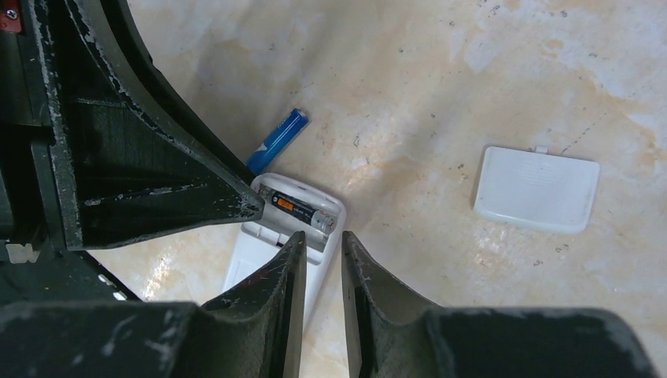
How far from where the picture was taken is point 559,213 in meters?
0.155

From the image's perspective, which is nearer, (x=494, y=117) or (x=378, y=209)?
(x=494, y=117)

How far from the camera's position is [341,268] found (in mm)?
179

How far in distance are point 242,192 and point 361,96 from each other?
0.254ft

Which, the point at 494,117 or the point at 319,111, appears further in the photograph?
the point at 319,111

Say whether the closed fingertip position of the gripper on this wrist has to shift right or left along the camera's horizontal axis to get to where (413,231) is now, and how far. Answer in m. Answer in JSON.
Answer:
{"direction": "right", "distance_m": 0.046}

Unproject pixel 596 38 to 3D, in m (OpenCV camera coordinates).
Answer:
(0.115, -0.067, 0.147)

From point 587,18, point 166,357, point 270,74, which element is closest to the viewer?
point 166,357

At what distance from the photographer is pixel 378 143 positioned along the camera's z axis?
178 mm

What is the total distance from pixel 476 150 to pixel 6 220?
0.620ft

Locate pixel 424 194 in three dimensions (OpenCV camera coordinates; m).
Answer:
(0.047, 0.002, 0.175)

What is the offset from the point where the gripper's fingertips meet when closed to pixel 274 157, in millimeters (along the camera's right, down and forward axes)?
(-29, -39, 38)

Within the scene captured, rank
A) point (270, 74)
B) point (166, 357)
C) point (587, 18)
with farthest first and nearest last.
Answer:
point (270, 74) > point (587, 18) > point (166, 357)

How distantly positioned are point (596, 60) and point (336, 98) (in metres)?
0.119

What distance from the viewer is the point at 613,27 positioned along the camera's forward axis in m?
0.145

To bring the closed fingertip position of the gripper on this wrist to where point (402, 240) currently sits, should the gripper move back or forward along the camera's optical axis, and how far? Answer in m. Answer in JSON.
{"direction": "forward", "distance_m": 0.033}

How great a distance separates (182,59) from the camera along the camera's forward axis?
0.199m

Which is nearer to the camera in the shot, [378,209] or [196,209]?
[196,209]

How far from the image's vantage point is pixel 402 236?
18.2 cm

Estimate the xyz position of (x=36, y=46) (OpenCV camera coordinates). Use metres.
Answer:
(-0.083, -0.040, 0.094)

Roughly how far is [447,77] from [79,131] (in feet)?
0.509

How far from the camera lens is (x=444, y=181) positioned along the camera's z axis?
17.2 cm

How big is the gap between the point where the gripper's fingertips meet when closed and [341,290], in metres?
0.059

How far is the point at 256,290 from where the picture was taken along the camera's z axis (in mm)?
83

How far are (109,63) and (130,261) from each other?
172 mm

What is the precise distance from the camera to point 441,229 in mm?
176

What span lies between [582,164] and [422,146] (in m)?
0.071
